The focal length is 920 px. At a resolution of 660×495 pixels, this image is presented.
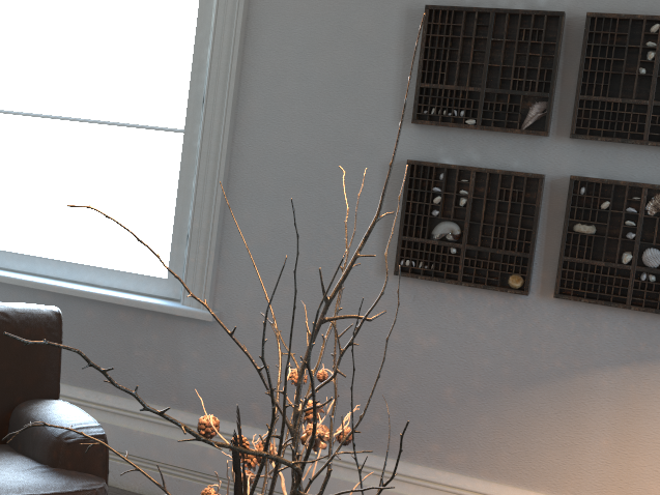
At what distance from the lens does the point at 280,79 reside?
11.4 ft

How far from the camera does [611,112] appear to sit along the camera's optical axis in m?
3.07

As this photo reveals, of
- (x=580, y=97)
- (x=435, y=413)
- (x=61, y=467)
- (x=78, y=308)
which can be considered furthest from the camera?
(x=78, y=308)

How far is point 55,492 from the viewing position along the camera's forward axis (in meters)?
2.38

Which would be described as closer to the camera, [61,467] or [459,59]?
[61,467]

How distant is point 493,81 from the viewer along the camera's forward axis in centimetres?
322

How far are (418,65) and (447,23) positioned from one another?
0.61 feet

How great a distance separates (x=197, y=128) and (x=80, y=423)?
4.59 ft

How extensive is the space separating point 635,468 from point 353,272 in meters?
1.15

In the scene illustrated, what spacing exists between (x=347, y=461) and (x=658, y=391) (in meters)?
1.10

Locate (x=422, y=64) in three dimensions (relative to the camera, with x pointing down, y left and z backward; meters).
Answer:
(-0.64, -0.32, -3.24)

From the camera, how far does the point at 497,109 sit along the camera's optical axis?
3.23m

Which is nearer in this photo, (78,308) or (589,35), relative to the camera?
(589,35)

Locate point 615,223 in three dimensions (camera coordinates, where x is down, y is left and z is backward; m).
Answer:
(-0.08, -0.94, -3.12)

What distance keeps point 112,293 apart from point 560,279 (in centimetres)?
172

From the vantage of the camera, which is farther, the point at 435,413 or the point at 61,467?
the point at 435,413

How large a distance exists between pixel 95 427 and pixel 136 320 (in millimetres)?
1074

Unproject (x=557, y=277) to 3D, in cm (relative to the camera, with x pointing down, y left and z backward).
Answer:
(10, -76, -314)

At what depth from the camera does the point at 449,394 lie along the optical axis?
3.32 metres

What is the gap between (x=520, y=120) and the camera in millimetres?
3196

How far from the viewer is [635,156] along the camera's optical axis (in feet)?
10.2

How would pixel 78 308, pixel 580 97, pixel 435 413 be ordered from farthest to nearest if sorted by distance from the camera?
pixel 78 308 → pixel 435 413 → pixel 580 97

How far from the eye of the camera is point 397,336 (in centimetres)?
337
